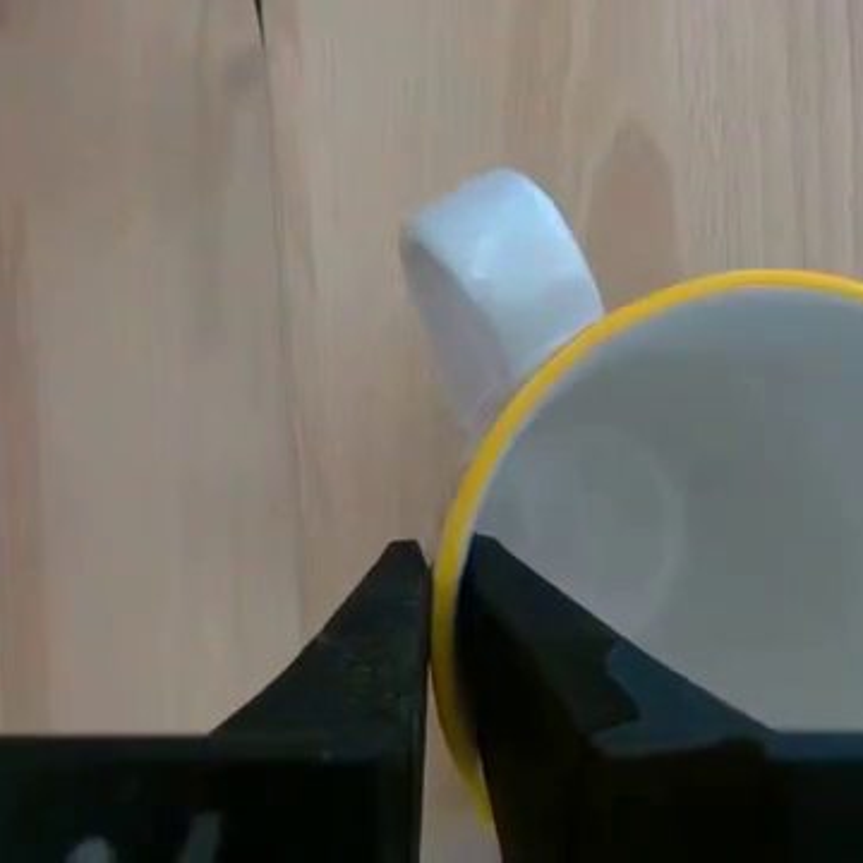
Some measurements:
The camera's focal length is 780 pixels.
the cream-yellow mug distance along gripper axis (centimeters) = 0.5
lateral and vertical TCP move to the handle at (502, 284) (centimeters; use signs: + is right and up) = 0.6, 3.9
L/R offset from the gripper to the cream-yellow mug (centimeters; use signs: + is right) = 4.6
